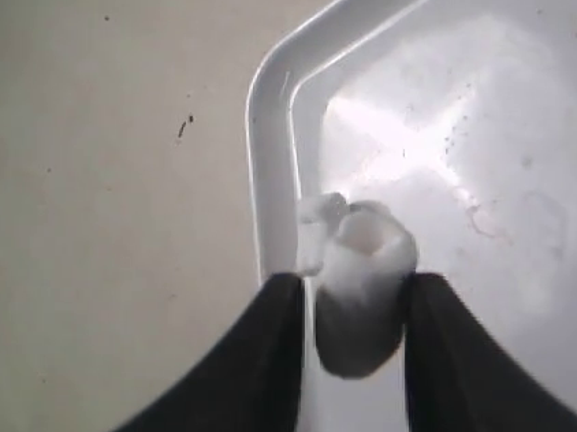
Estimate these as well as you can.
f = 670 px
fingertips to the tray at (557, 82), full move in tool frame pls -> Right: 2.2 inches, up: 0.9 inches, forward: 2.9 inches.
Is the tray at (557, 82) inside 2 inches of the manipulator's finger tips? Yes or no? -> No.
